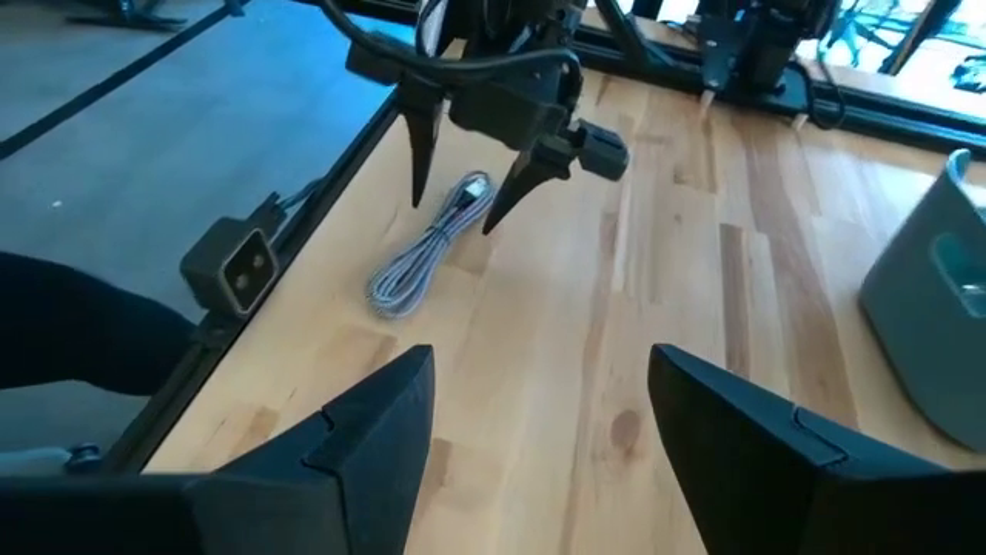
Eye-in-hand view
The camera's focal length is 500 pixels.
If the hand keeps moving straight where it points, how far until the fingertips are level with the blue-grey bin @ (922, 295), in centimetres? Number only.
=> 21.0
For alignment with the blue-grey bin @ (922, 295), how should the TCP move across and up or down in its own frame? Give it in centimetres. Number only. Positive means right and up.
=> (+27.0, -7.1)
